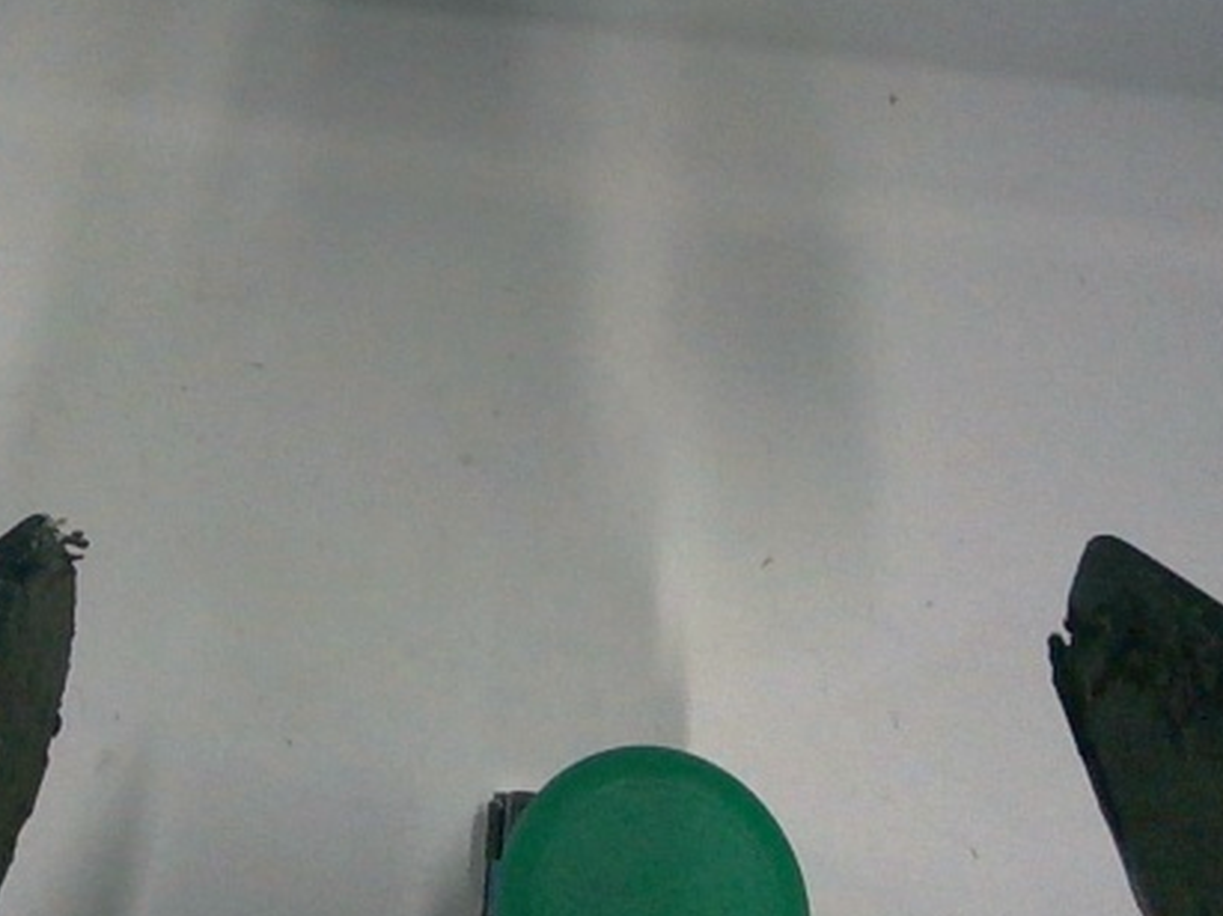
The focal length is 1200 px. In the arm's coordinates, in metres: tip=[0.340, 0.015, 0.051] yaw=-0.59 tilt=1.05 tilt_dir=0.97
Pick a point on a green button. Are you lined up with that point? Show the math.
Green button: pixel (656, 863)
Going straight down, the gripper lands at: (497, 774)
Gap right in the picture ≈ 0.016 m
Gap up in the picture ≈ -0.020 m
Picture right, in the arm's axes = (cos(yaw), sin(yaw)) = (cos(-0.59), sin(-0.59)) = (0.831, -0.556)
Picture up, in the arm's axes = (-sin(yaw), cos(yaw)) = (0.556, 0.831)
Move = gap right * picture right + gap up * picture up = 0.016 * (0.831, -0.556) + (-0.020) * (0.556, 0.831) = (0.002, -0.026) m
New position = tip + move = (0.340, 0.015) + (0.002, -0.026) = (0.342, -0.011) m
Length of the move = sqrt(0.002^2 + (-0.026)^2) = 0.026 m
Lined up (within 0.02 m)? 0.026 >= 0.02, so no
